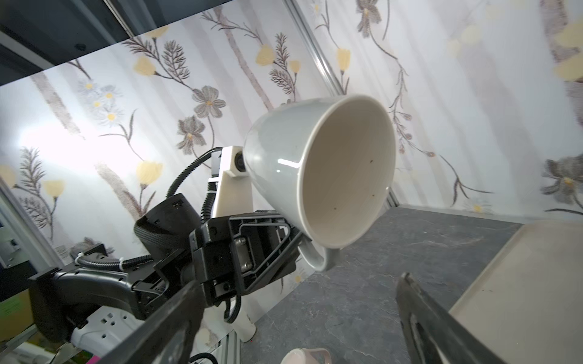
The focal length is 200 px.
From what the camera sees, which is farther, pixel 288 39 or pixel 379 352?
pixel 288 39

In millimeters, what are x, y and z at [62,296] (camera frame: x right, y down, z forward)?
(-364, 174, 316)

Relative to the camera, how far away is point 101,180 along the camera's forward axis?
2.040 ft

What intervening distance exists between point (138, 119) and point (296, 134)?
30.24 inches

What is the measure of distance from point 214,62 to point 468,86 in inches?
29.40

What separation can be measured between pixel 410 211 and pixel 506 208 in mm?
256

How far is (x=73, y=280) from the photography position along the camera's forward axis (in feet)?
1.01

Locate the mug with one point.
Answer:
[315, 176]

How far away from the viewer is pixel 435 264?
19.24 inches

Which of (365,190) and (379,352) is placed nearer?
(365,190)

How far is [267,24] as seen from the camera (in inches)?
30.49

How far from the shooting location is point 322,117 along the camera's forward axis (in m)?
0.09

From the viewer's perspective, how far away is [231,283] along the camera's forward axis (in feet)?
0.61

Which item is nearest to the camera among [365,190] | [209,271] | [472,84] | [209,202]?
[365,190]

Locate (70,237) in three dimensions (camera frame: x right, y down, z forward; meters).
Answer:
(-0.664, 0.172, 0.597)

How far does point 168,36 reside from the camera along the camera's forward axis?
0.68m

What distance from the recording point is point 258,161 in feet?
0.41

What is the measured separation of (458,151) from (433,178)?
12.8 cm
